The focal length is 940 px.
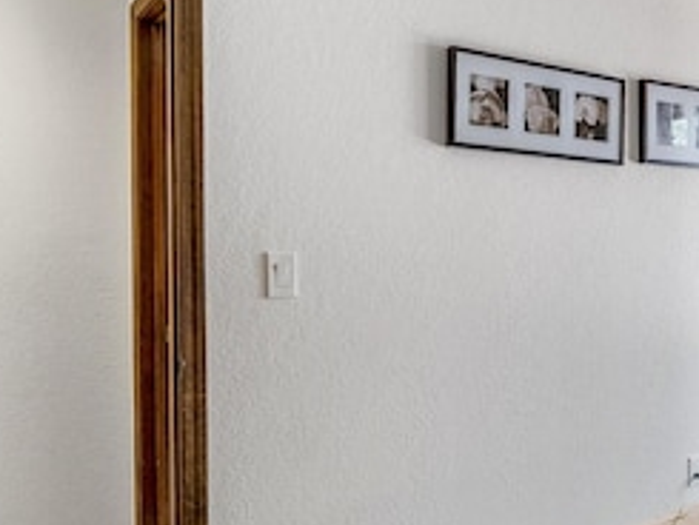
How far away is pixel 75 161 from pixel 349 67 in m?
1.50

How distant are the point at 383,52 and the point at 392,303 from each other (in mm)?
720

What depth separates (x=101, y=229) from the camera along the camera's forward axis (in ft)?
12.5

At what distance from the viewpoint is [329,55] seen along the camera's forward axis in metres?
2.64

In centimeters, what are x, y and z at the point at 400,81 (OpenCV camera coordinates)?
(16, -53, 274)

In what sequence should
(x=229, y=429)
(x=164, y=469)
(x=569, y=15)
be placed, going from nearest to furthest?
(x=229, y=429), (x=569, y=15), (x=164, y=469)

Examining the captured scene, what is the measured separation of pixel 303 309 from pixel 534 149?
91 centimetres

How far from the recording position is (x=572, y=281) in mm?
3045

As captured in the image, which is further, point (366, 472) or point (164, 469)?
point (164, 469)

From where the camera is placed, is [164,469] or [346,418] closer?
[346,418]

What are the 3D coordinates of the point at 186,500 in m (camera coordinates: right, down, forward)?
(-0.39, 0.59, 2.50)

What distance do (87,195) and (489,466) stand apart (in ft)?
6.10

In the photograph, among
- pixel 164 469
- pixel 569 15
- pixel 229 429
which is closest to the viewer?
pixel 229 429

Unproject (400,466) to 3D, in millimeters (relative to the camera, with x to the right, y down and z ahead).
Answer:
(159, 593, 2777)

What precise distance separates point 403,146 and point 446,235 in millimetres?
296

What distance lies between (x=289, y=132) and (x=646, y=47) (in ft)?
4.59

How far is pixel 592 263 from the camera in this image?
10.1 feet

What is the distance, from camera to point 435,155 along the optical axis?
280 cm

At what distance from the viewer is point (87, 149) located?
380cm

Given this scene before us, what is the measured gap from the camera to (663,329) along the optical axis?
324 centimetres

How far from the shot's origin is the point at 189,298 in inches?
97.7

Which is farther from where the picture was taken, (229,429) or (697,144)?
(697,144)

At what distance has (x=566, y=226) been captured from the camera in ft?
9.96
